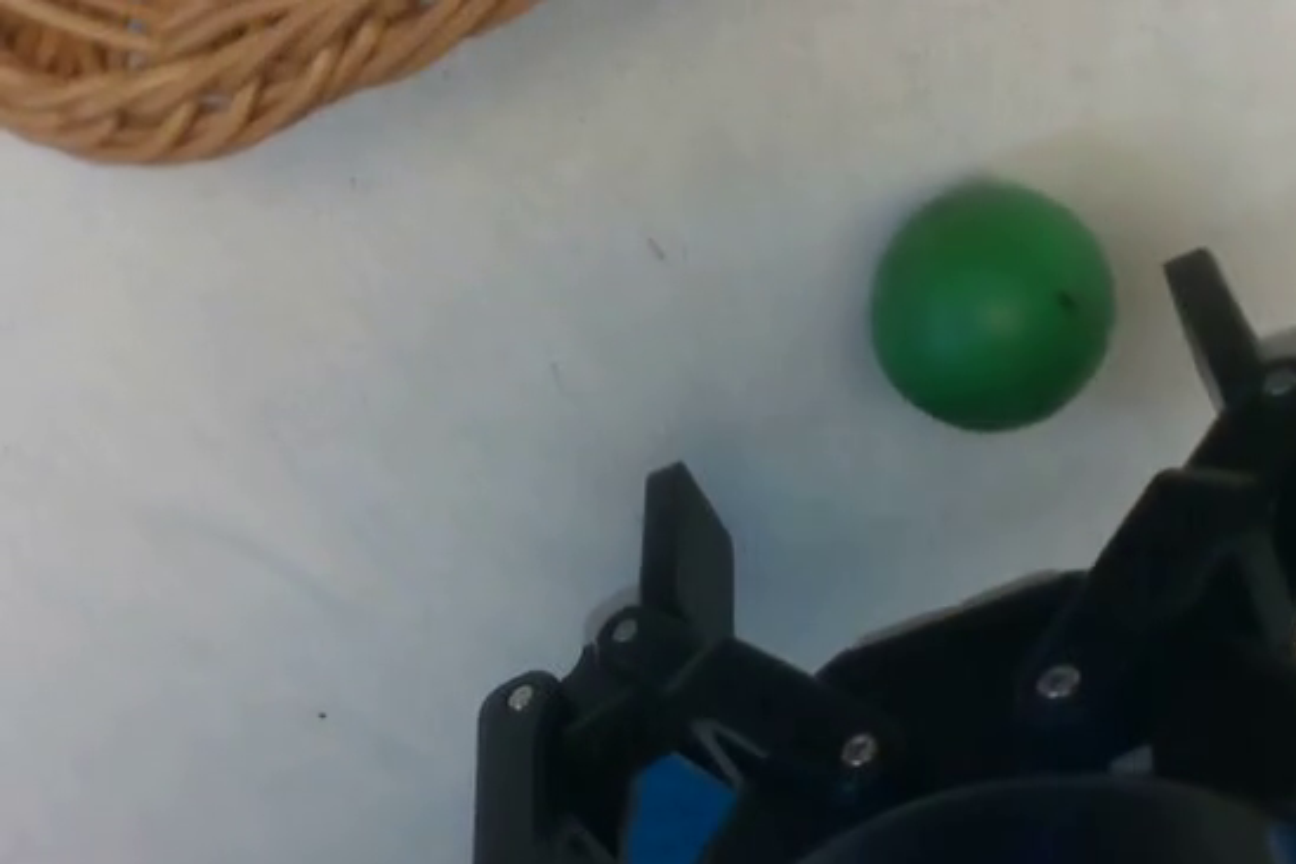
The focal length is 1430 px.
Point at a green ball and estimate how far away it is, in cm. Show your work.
Location: (995, 308)
Endpoints: (992, 182), (992, 428)
Size in the image = 428 - 182 = 246 px
Actual size ≈ 4.2 cm
Distance from the camera = focal length × actual size / size in the image = 1430 × 4.2 / 246 = 24.4 cm
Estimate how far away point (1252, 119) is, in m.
0.257
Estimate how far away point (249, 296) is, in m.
0.294
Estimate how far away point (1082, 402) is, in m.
0.298
